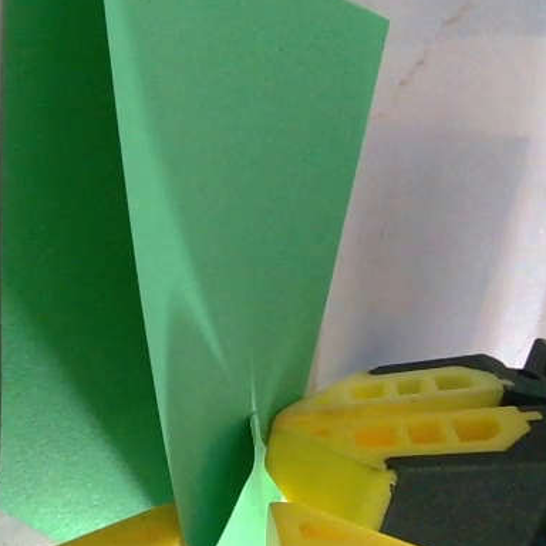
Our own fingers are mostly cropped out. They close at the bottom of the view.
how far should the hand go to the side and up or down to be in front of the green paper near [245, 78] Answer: Needs 0.3 centimetres to the right and 6.8 centimetres up to point at the green paper near [245, 78].
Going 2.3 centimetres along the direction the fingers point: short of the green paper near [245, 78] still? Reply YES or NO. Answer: YES
